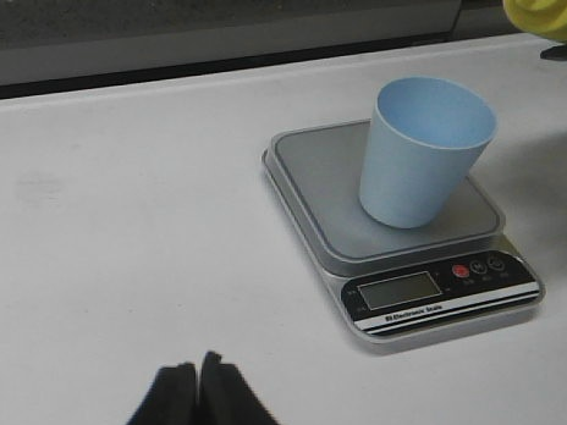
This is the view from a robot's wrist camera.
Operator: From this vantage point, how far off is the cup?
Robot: 36.6 centimeters
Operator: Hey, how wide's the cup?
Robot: 7.0 centimeters
